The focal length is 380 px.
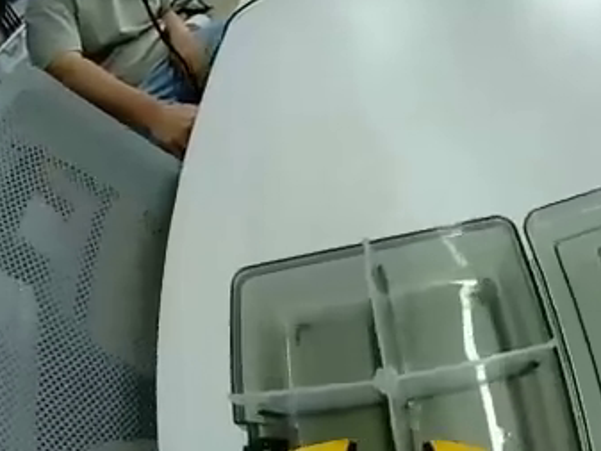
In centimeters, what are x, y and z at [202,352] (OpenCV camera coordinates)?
(-5.6, 6.7, 19.4)

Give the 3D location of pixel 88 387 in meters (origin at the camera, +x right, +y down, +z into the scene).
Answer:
(-0.137, 0.092, 0.192)

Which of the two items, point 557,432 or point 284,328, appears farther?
point 284,328

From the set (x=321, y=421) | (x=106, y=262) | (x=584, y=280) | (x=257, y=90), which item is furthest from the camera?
(x=257, y=90)

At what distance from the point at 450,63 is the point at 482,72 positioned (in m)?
0.03

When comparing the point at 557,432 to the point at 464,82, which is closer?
the point at 557,432

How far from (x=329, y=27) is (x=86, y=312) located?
13.17 inches

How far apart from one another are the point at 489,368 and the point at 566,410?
0.03 m

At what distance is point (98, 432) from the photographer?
7.14 inches

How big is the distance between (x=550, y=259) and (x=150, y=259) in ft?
0.81

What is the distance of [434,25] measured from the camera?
30.6 centimetres

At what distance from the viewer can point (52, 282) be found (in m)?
0.20

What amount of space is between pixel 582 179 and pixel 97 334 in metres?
0.31

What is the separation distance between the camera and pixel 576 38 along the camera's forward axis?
25.1 cm

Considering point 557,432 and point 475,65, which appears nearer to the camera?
point 557,432

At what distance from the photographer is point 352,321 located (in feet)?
0.56

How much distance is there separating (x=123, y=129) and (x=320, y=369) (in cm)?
23.3

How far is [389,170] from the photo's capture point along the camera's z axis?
0.22 m

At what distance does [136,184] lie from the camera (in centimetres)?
26.8

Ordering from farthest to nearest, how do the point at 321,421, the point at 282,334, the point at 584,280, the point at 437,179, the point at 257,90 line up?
the point at 257,90 → the point at 437,179 → the point at 282,334 → the point at 321,421 → the point at 584,280

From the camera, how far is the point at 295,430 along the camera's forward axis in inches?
5.89

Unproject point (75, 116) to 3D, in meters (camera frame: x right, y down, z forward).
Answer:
(-0.169, -0.084, 0.235)

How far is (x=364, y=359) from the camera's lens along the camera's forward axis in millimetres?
161
